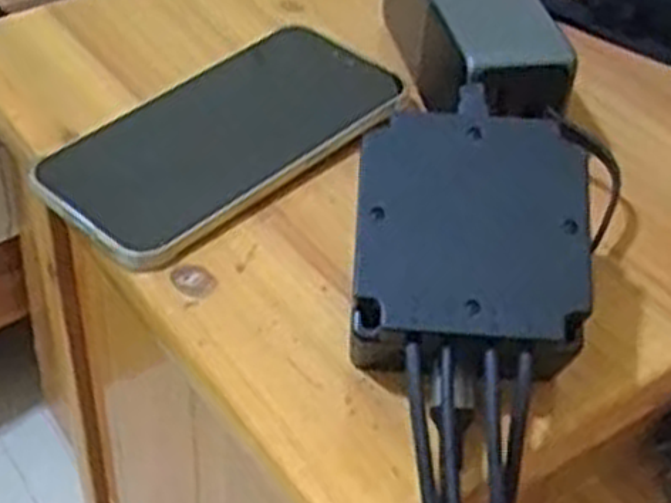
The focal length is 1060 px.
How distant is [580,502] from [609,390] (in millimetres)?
97

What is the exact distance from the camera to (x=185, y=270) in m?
0.405

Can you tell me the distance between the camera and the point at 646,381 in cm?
37.8

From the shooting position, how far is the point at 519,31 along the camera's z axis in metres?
0.443

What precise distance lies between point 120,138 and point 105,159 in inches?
0.61

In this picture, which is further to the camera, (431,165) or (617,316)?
(617,316)

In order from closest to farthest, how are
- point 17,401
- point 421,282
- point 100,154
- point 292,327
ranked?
point 421,282, point 292,327, point 100,154, point 17,401

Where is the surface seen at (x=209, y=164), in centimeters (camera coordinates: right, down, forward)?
(-5.2, -3.6, 43.8)

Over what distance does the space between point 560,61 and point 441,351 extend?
162 millimetres

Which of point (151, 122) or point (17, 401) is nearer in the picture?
point (151, 122)

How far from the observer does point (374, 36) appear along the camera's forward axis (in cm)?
54.8

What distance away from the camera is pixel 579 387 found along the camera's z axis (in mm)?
373

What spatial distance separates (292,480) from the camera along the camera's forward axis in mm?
340

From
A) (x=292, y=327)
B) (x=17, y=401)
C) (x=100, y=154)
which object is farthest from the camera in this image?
(x=17, y=401)

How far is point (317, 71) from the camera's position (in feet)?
1.608

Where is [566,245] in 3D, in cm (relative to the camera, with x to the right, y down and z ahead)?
(7.4, -0.2, 34.1)

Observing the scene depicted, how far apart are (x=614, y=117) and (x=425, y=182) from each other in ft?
0.603

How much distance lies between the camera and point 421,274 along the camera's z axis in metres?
0.336

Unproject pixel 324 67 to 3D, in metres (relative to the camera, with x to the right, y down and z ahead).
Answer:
(-0.005, -0.086, 0.492)

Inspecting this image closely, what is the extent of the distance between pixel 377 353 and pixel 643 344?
0.098 m

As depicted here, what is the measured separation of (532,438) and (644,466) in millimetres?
131

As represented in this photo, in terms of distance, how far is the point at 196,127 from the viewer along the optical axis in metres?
0.454

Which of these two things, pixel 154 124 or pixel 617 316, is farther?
pixel 154 124
